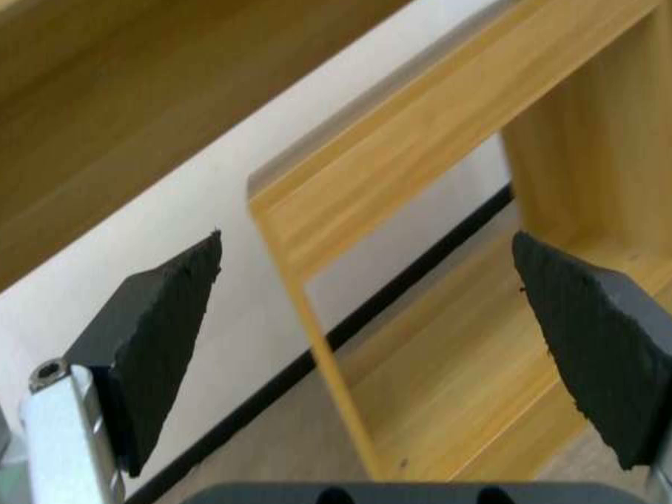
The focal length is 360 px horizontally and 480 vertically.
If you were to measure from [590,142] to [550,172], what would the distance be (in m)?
0.12

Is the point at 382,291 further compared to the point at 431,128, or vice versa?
the point at 382,291

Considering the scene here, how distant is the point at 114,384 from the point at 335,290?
39.07 inches

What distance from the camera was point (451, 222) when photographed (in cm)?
112.2

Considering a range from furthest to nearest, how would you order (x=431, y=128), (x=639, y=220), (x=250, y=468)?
(x=250, y=468), (x=639, y=220), (x=431, y=128)

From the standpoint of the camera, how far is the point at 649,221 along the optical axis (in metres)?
0.57

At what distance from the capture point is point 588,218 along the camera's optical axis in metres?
0.69

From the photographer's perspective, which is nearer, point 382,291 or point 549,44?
point 549,44

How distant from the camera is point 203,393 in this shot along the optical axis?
40.01 inches

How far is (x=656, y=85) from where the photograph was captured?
19.02 inches

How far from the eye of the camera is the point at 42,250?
1.825 ft

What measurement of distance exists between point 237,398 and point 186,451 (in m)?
0.18

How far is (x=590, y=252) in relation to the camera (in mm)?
666

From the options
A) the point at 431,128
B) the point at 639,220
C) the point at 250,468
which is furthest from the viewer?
the point at 250,468

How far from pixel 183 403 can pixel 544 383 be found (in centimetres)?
89.3

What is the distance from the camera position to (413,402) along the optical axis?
637 millimetres

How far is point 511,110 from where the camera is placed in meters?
0.43

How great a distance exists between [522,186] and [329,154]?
2.051 ft

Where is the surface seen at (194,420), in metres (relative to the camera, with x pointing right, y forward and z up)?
(-0.406, 1.025, -0.361)

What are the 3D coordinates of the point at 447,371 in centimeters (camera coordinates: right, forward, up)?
(20.3, 65.1, -16.4)

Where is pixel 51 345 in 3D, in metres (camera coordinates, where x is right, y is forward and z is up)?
(-0.705, 0.884, -0.175)

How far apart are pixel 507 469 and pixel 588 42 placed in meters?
0.46

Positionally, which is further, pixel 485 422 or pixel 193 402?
pixel 193 402
